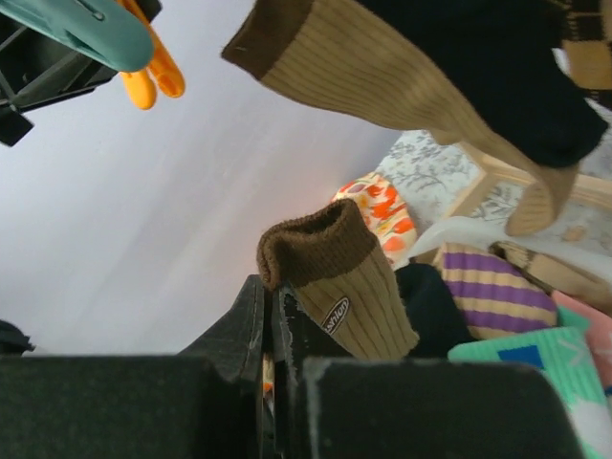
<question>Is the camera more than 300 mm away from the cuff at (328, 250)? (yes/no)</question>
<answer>No</answer>
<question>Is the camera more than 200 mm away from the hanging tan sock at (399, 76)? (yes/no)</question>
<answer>Yes</answer>
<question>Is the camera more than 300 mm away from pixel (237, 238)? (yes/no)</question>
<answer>Yes</answer>
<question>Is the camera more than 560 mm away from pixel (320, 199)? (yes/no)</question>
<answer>Yes</answer>
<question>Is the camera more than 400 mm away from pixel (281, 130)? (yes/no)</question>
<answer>Yes</answer>
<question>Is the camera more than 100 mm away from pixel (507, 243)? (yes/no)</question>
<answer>Yes</answer>
